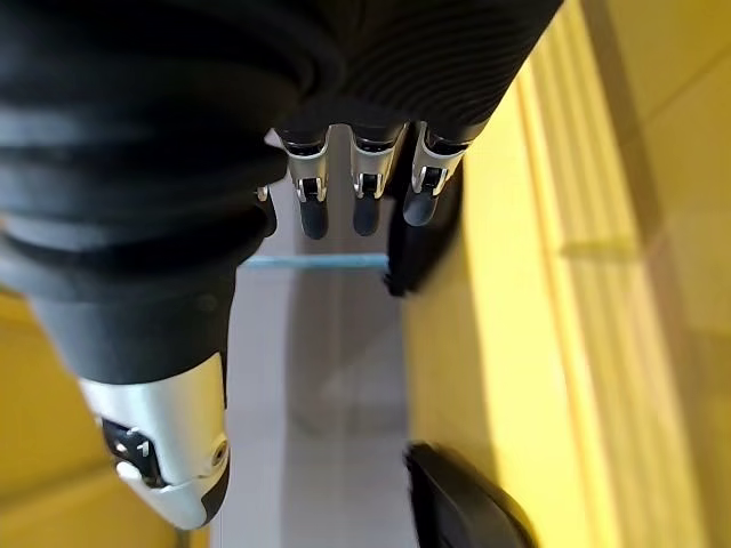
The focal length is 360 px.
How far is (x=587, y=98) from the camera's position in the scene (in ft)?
0.527

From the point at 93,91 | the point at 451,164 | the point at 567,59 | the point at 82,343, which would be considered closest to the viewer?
the point at 93,91

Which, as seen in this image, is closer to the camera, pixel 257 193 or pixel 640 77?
pixel 257 193

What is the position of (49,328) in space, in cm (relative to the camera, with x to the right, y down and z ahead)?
(-5.0, 0.6, 6.1)

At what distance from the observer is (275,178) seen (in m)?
0.064

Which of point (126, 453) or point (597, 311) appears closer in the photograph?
point (126, 453)

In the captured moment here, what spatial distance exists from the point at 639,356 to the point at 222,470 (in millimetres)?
170

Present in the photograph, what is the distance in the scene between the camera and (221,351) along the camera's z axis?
7.6cm

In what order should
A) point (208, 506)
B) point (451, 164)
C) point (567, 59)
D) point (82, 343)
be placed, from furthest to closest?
point (567, 59) > point (451, 164) > point (208, 506) > point (82, 343)

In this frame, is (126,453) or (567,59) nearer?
(126,453)

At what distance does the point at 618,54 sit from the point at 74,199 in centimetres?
19.8

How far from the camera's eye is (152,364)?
0.220 ft

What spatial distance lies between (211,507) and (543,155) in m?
0.192

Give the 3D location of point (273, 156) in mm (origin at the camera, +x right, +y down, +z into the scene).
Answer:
(-13, -23, 62)

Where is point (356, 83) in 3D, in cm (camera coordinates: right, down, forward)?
(0.2, -4.2, 7.4)

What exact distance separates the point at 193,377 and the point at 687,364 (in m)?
0.174

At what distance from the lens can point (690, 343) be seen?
13.7cm

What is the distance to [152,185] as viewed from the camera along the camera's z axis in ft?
0.159

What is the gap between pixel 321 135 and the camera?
0.453 feet

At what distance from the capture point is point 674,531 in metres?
0.144

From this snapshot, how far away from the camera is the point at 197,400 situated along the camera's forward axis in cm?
7.6

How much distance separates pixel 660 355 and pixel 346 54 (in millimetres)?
168

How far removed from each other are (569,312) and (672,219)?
55 mm
